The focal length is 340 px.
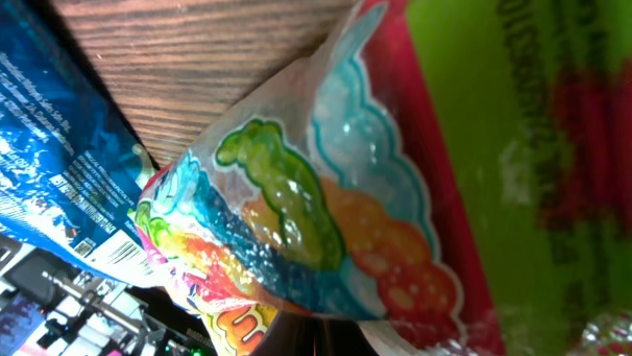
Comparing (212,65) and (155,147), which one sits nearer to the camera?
(212,65)

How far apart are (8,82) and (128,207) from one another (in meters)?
0.060

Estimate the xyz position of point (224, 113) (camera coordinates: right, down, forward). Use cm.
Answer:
(-2.5, -1.8, 9.1)

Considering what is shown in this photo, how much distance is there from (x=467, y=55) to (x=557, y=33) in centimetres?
1.0

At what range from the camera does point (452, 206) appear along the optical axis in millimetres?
53

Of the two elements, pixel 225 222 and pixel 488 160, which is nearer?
pixel 488 160

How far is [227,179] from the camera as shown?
0.246 ft

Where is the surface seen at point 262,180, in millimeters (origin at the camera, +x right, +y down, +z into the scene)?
(-11, 0, 68)

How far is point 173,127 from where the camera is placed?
0.360 ft

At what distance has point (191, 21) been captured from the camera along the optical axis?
73mm

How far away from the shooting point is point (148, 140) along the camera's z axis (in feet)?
0.409

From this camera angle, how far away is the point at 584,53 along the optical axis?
1.62 inches

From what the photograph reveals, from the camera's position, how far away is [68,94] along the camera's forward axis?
0.098 m

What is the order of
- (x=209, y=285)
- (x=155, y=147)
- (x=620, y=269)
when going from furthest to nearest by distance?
(x=155, y=147) > (x=209, y=285) > (x=620, y=269)

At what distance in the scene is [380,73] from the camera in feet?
0.165

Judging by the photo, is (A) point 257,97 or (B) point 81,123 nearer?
(A) point 257,97

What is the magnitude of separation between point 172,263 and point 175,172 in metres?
0.031

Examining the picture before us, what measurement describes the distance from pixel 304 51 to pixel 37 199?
0.100m

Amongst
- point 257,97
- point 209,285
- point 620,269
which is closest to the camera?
point 620,269

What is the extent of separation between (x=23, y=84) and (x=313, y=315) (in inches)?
3.73

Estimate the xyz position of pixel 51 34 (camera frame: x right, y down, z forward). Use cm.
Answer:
(-7.4, -4.0, 9.3)

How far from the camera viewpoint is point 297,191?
6.3 cm

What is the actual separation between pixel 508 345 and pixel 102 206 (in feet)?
0.429
